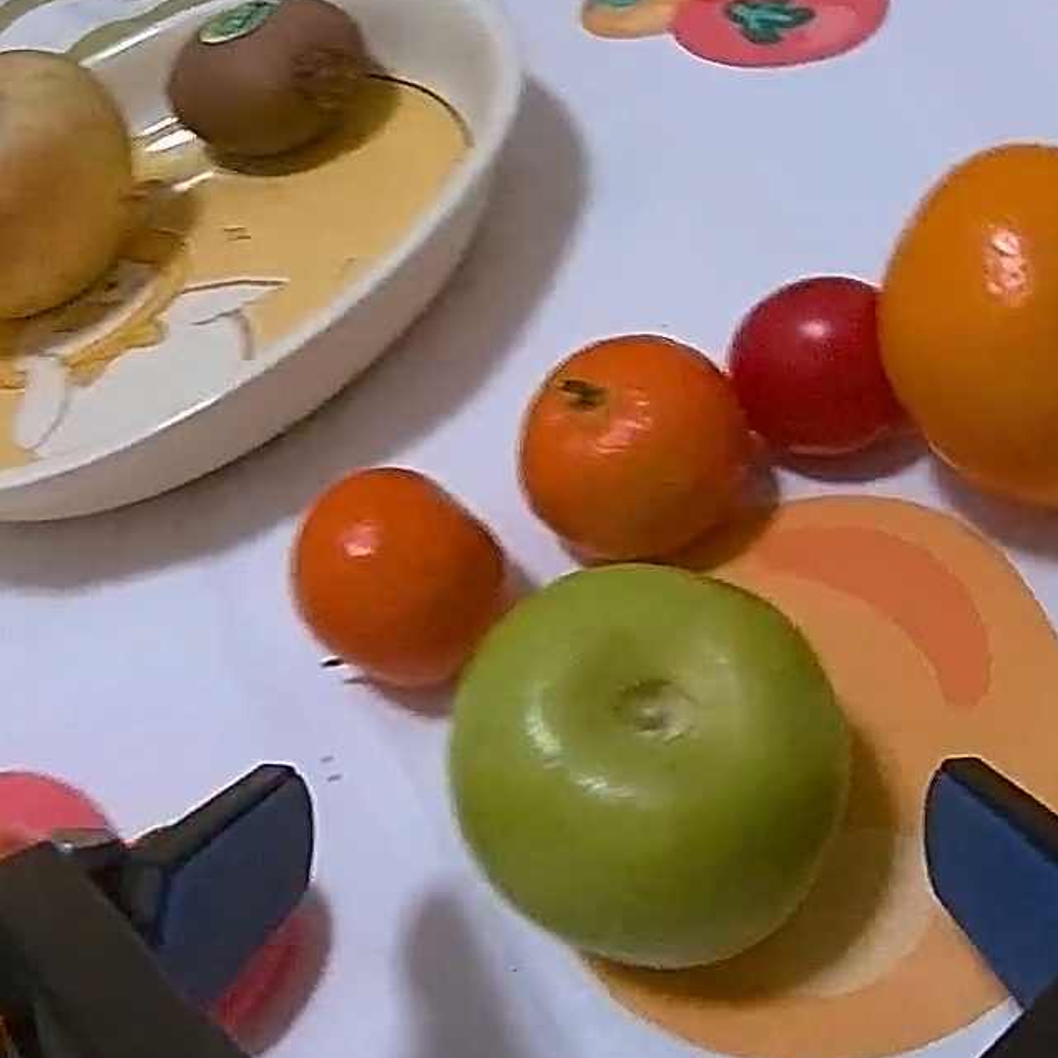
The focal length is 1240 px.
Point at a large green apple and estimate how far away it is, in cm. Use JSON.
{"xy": [650, 733], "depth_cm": 14.2}
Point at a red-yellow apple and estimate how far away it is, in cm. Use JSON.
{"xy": [4, 171], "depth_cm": 25.9}
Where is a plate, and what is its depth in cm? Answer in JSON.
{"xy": [253, 291], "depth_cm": 28.2}
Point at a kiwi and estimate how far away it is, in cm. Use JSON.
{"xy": [263, 73], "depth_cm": 29.3}
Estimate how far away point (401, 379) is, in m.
0.256
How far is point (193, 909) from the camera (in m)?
0.112
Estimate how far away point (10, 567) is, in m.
0.251
